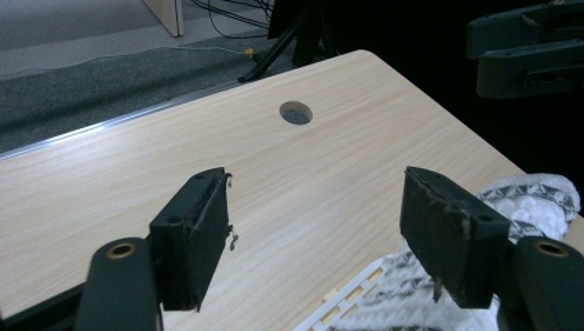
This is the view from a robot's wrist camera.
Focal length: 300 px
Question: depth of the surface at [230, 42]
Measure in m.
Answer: That's 1.595 meters.

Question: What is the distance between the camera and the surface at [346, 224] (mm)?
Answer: Somewhere near 341 millimeters.

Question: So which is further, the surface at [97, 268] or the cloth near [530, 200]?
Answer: The cloth near [530, 200] lies farther out.

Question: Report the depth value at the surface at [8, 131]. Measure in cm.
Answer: The depth is 101.9 centimeters.

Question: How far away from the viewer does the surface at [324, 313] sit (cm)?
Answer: The surface at [324, 313] sits about 26.6 centimeters away.

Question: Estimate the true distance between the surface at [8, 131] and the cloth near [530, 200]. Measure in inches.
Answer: My estimate is 55.2 inches.

